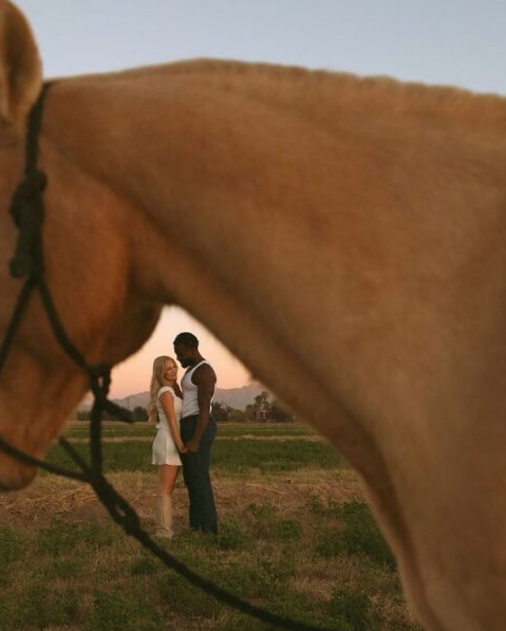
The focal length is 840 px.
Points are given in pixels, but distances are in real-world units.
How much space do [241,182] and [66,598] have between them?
5.46 metres

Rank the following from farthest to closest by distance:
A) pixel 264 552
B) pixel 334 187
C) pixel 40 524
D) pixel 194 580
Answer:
pixel 40 524 > pixel 264 552 > pixel 194 580 > pixel 334 187

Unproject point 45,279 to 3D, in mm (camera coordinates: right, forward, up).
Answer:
(-554, 2224, 96)

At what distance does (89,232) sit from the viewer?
2.21 m

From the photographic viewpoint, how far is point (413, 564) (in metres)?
1.96

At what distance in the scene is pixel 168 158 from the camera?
2.17m

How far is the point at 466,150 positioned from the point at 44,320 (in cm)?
117

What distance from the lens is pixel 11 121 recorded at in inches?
88.3

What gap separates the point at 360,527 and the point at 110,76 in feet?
25.7

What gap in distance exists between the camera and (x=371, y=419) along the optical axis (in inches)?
75.3

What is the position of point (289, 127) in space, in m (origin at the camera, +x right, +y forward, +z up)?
(0.09, 2.13, 0.47)

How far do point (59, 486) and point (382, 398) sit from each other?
13813mm

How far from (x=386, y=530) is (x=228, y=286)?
28.3 inches

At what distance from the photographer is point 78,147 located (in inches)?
88.1

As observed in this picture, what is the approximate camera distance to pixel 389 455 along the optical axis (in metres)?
1.89

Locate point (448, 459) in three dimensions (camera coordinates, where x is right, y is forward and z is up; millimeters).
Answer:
(412, 1795, -304)

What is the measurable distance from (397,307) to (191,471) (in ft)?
27.5

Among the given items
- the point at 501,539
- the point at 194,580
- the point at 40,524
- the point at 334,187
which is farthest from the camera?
the point at 40,524

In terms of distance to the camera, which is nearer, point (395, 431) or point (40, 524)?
point (395, 431)

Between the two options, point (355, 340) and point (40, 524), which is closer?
point (355, 340)

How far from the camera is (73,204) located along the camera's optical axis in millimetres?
2220

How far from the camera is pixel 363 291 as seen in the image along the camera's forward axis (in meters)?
1.94

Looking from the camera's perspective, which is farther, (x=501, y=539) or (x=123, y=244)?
(x=123, y=244)
